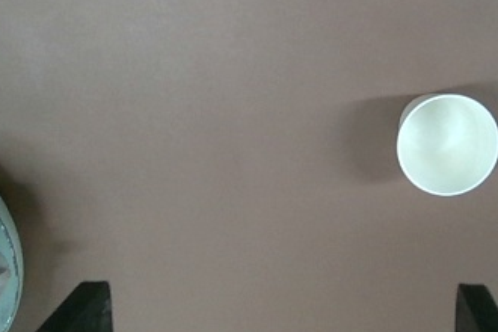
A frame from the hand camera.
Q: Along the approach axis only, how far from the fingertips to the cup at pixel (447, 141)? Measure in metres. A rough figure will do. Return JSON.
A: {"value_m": 0.36}
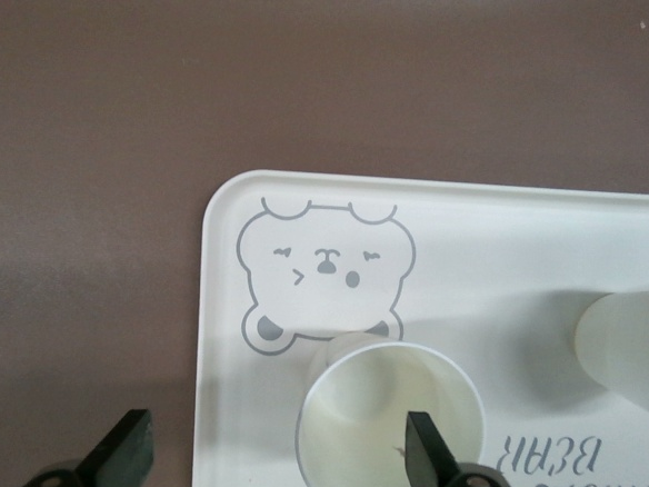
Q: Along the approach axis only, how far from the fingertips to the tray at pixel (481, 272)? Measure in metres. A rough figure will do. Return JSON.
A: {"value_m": 0.10}
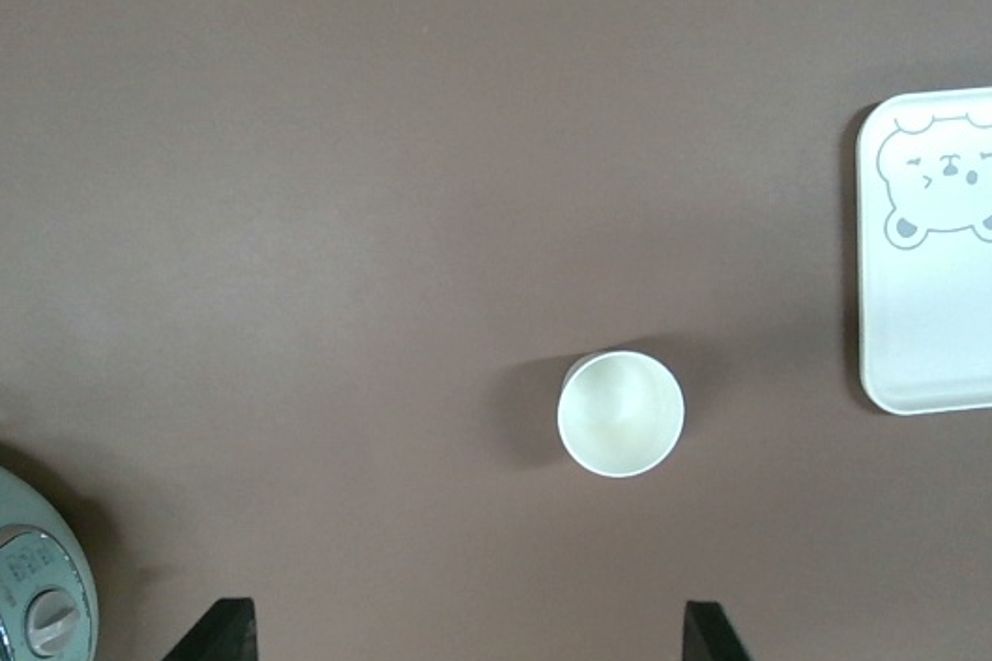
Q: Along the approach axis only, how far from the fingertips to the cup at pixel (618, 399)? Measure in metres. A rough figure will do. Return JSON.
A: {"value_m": 0.36}
